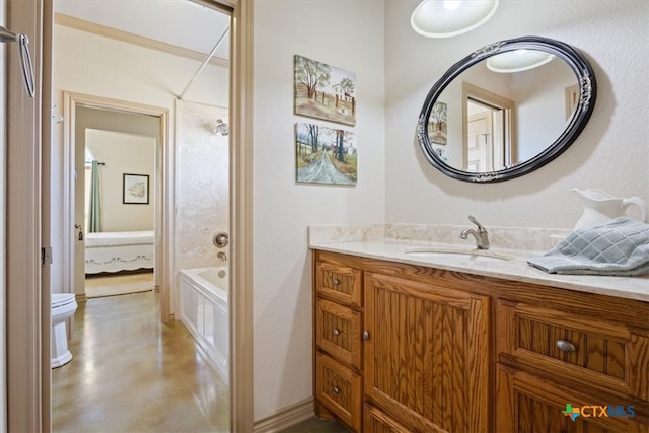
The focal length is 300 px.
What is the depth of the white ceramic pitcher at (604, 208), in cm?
112.7
